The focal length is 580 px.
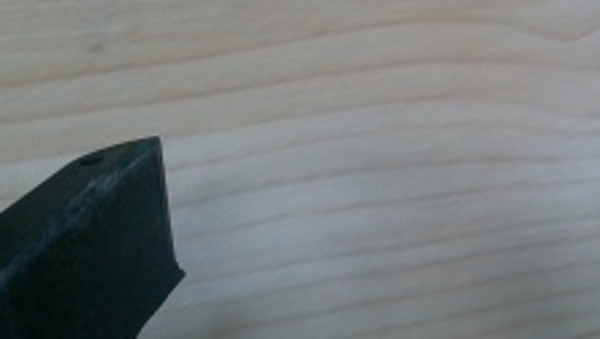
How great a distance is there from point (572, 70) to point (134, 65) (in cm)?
11.0

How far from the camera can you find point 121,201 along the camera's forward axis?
8.1cm

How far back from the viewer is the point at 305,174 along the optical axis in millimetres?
131

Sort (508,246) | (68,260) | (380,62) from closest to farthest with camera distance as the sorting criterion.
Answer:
(68,260) < (508,246) < (380,62)

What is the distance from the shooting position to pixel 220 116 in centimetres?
14.0

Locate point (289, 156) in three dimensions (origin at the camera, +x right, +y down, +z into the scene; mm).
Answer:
(-2, -3, 133)

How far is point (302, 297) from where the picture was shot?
11.8cm

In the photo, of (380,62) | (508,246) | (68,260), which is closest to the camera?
(68,260)

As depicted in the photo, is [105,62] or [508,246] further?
[105,62]

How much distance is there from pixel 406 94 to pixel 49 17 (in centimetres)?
9.3

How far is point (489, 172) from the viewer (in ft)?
0.420

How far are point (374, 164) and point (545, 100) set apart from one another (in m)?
0.047

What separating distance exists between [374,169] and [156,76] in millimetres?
58

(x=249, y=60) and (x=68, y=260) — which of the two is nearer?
(x=68, y=260)

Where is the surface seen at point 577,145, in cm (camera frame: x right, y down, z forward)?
(6.6, -0.6, 13.0)

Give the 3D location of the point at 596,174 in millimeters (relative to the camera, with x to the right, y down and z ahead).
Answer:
(69, 1, 126)

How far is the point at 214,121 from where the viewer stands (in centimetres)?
13.9

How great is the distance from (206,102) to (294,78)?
2.2 cm

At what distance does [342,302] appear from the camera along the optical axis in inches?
4.60

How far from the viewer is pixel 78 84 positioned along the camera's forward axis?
146mm

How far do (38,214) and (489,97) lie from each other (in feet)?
0.339

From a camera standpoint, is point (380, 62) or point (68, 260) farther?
point (380, 62)

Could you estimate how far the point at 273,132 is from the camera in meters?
0.137
